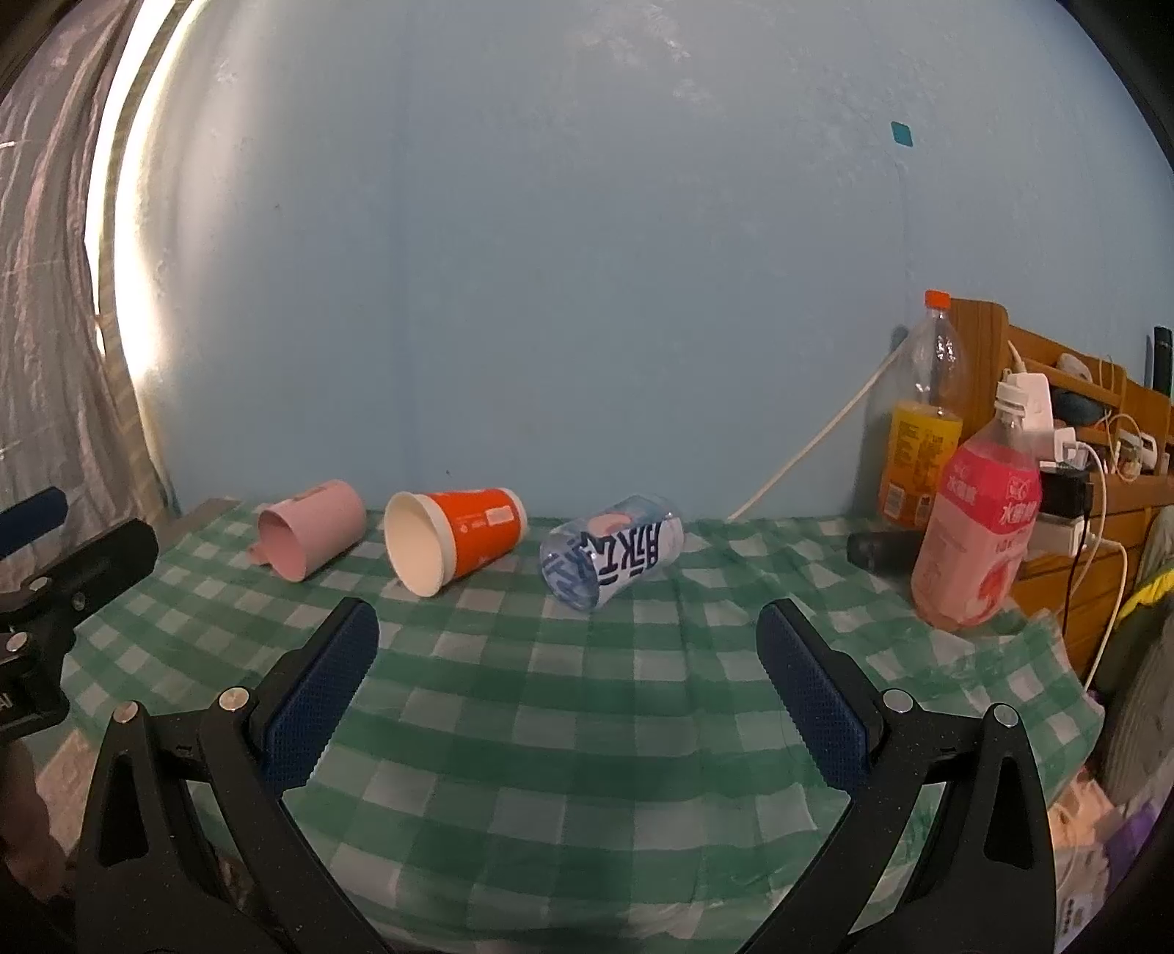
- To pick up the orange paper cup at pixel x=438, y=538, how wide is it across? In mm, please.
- Around 70 mm.
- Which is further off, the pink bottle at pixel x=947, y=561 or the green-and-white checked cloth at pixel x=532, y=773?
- The pink bottle.
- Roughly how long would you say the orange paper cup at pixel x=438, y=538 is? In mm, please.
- Around 122 mm.
